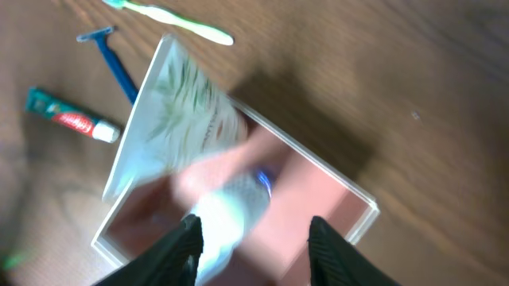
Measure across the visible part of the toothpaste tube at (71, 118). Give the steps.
True size ≈ 2.7 cm
Opposite edges: (68, 126), (76, 107)
Size in pixels = √((76 - 68)² + (126 - 107)²) = 21 px
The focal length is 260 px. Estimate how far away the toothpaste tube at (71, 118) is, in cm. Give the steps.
Distance from the camera = focal length × true size / size in pixels = 260 × 2.7 / 21 = 33.4 cm
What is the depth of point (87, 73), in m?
0.348
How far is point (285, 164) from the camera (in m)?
0.316
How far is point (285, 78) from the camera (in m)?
0.316
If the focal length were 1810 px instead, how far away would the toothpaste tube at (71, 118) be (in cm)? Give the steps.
Distance from the camera = focal length × true size / size in pixels = 1810 × 2.7 / 21 = 232.7 cm
